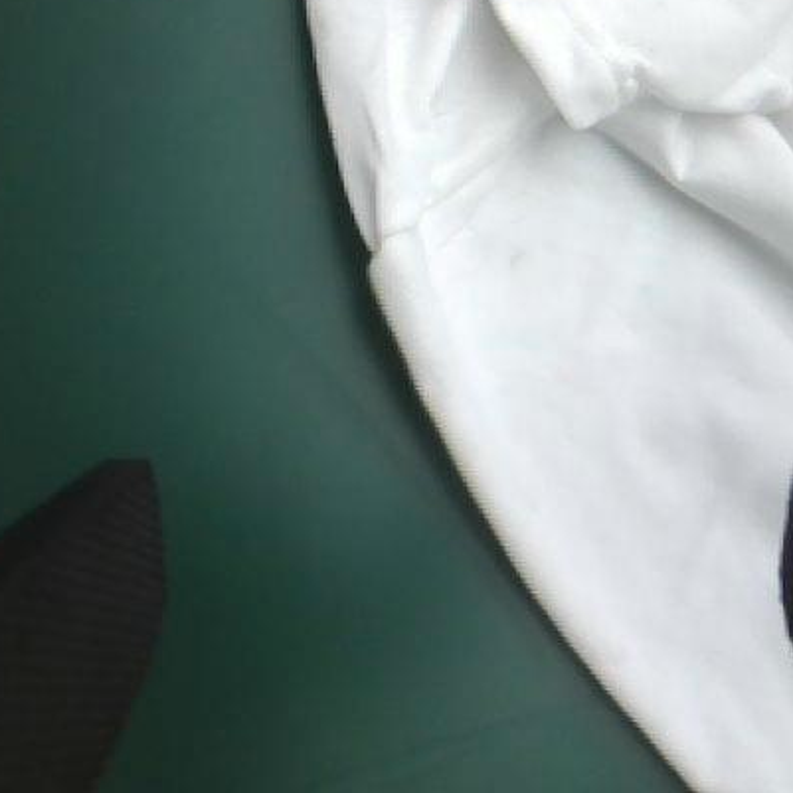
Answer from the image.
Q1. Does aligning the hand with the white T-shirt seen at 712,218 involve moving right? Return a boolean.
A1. True

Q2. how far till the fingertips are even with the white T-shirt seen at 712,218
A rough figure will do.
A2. Around 6 in.

